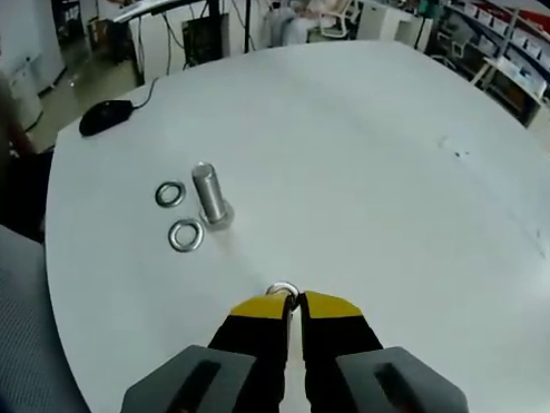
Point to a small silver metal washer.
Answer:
[283,286]

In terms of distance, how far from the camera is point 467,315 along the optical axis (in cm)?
16.2

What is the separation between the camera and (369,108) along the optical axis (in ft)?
1.15

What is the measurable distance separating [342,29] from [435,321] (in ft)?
7.41

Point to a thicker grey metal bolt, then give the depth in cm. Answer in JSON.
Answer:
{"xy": [210, 196], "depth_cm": 18.5}

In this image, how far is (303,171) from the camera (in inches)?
10.30

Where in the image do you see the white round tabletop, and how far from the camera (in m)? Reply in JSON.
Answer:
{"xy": [383, 178], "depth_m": 0.261}

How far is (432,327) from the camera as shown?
16.1cm

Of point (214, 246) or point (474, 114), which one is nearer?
point (214, 246)

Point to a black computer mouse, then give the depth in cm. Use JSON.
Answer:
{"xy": [105, 117], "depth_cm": 29.3}

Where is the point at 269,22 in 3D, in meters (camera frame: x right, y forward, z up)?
(-0.065, 1.542, 1.532)

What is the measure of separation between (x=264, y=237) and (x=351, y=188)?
4.36 inches

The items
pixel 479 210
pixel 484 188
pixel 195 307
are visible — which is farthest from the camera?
pixel 484 188

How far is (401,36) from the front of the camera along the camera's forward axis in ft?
8.05

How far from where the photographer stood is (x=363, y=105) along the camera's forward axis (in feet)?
1.17

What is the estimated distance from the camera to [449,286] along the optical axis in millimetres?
183

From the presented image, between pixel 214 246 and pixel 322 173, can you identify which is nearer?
pixel 214 246

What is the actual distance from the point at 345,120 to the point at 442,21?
5099mm

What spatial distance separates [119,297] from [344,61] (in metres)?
0.61

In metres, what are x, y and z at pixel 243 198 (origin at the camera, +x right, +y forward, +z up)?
(-0.032, 0.238, 0.008)

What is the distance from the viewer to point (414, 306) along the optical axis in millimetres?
175
